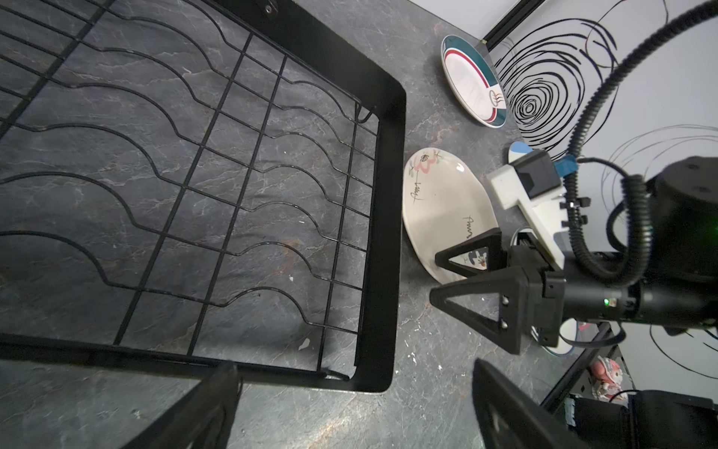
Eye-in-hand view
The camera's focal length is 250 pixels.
Next, the distance between the surface at 251,144 and the surface at 201,305. [centimetres]
Answer: Best guess: 13.6 centimeters.
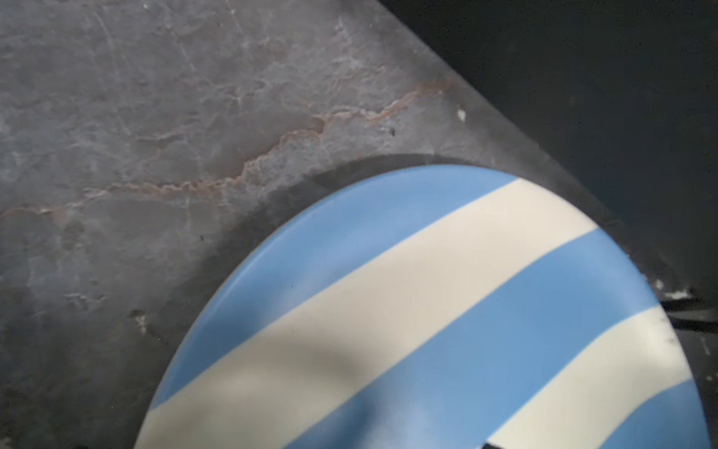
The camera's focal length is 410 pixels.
Next, the distance between the surface at 444,358 and the surface at 481,262. [centimetres]
Answer: Best guess: 3.2 centimeters.
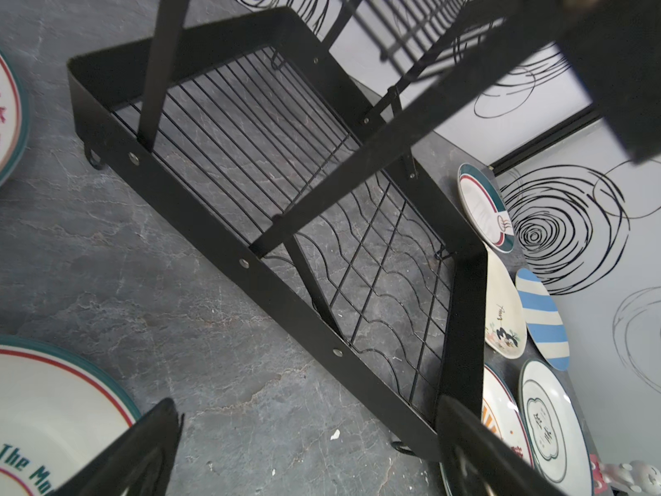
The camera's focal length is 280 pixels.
Next, the distance between the surface at 305,341 and the surface at 560,119. [centimetres]
Answer: Best guess: 86.0 centimeters.
